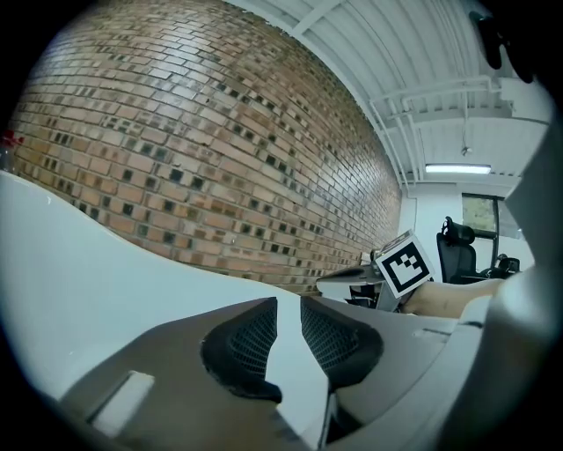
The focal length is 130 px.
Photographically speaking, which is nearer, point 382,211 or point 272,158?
point 272,158

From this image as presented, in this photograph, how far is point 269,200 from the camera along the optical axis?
2.130 ft

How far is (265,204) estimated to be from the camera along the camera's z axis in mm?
639

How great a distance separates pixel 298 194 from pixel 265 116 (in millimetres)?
459

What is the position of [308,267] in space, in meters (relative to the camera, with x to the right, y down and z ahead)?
(0.165, 0.276, 0.865)

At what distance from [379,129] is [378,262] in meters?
2.37

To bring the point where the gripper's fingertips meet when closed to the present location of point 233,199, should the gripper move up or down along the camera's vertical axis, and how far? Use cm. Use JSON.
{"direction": "up", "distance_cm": 17.1}

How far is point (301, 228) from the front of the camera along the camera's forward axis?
31.06 inches

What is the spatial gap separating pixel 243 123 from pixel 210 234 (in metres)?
0.53

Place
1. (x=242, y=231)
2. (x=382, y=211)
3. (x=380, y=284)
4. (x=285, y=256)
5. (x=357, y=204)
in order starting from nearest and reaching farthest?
(x=380, y=284) < (x=242, y=231) < (x=285, y=256) < (x=357, y=204) < (x=382, y=211)

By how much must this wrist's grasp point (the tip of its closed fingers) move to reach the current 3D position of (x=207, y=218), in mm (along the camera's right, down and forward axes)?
(-323, -85, 390)

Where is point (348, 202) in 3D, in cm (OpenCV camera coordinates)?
(55.7, -20.9, 106.2)

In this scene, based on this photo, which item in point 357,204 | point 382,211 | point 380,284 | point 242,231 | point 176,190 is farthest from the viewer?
point 382,211

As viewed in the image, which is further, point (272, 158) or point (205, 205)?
point (272, 158)

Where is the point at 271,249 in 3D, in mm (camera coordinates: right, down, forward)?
(-65, 122, 689)

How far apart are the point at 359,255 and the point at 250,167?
53.31 inches

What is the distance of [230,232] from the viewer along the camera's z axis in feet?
1.84

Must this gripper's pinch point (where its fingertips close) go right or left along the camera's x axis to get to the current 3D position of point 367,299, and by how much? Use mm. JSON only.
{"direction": "right", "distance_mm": 138}

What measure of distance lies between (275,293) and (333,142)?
3.563ft

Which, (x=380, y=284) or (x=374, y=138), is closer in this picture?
(x=380, y=284)

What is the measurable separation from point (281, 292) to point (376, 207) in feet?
5.24

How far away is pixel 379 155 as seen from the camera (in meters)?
1.48

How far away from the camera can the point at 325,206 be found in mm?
895

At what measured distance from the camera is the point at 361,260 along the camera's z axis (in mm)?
1339

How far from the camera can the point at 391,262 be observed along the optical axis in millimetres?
146

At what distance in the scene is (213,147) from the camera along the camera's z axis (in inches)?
18.48

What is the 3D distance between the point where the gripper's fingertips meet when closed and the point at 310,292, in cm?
94.3
